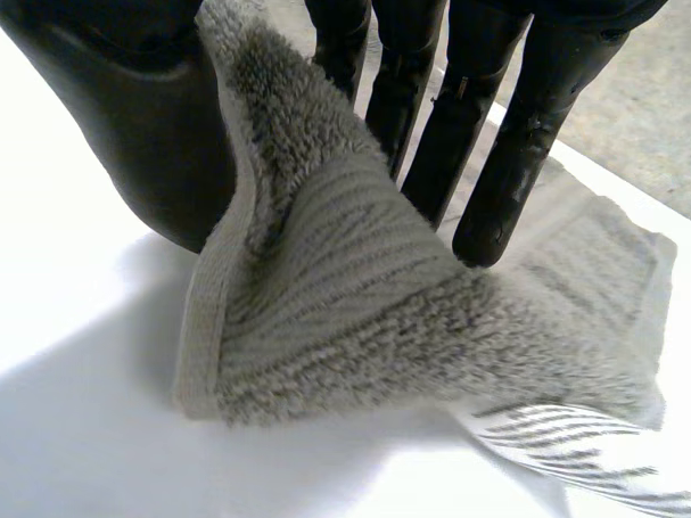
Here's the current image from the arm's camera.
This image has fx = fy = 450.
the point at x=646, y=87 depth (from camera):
54.3 centimetres.
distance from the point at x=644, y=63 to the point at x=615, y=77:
3.2 centimetres.
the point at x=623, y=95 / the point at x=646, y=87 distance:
2.4 centimetres.
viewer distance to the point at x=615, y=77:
55.5 centimetres.
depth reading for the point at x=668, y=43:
52.1 centimetres.
